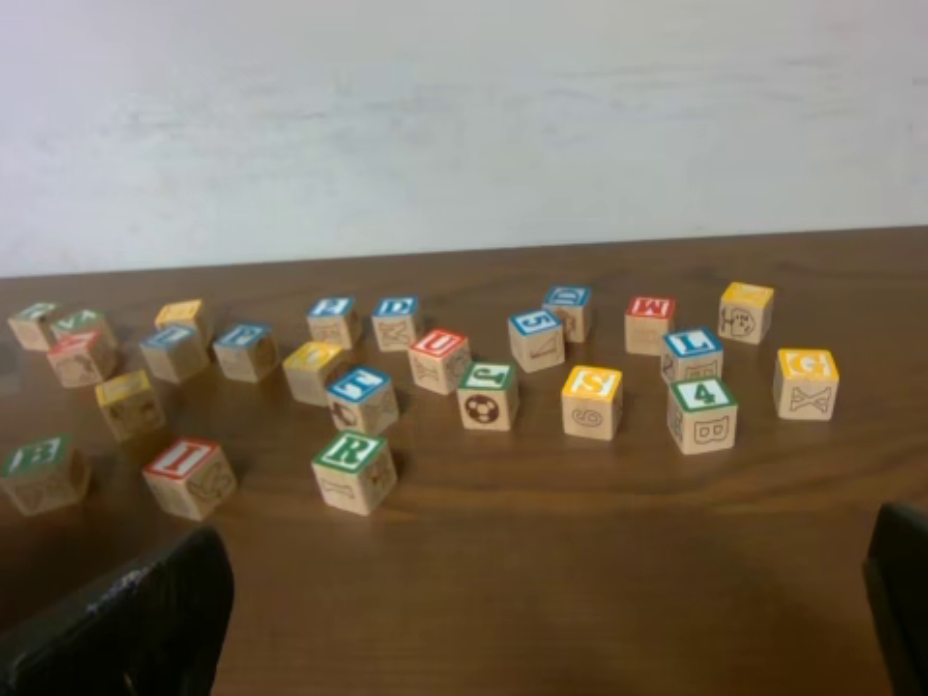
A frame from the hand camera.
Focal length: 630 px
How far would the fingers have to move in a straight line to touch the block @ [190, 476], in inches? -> About 11.7 in straight-line.
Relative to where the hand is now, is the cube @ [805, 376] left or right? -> Easy: right.
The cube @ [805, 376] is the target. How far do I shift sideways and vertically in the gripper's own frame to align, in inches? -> Shift 6.0 in right and 3.6 in down.
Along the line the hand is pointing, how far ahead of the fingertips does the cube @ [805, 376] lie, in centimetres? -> About 24.5 cm.
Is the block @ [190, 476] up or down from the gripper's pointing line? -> Shift down.
